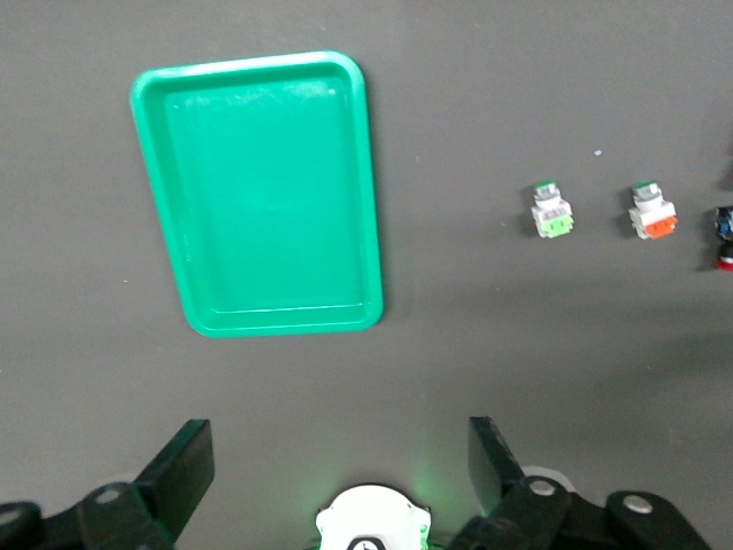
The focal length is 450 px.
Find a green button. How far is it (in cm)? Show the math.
Position in the image: (552, 213)
Edge pixels: (543, 182), (558, 235)
Span in pixels = sqrt((558 - 543)**2 + (235 - 182)**2) = 55 px
Actual span ~ 6.4 cm
Depth = focal length * actual span / span in pixels = 450 * 6.4 / 55 = 52.4 cm
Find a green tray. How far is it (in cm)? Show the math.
Position in the image: (266, 197)
Edge pixels: (245, 60), (272, 334)
Span in pixels = sqrt((272 - 245)**2 + (334 - 60)**2) = 275 px
Actual span ~ 33.1 cm
Depth = focal length * actual span / span in pixels = 450 * 33.1 / 275 = 54.2 cm
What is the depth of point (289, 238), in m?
0.570
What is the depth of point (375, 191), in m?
0.526
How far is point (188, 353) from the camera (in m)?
0.643
